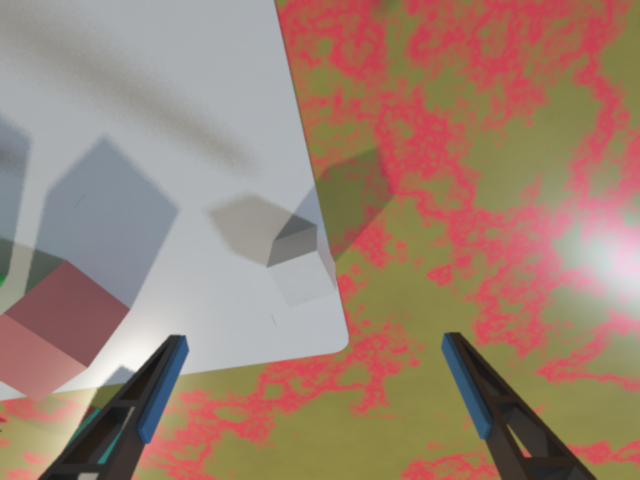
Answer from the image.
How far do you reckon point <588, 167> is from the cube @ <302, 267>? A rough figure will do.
0.14 m
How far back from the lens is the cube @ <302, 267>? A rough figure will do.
0.16 m
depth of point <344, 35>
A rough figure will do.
0.14 m
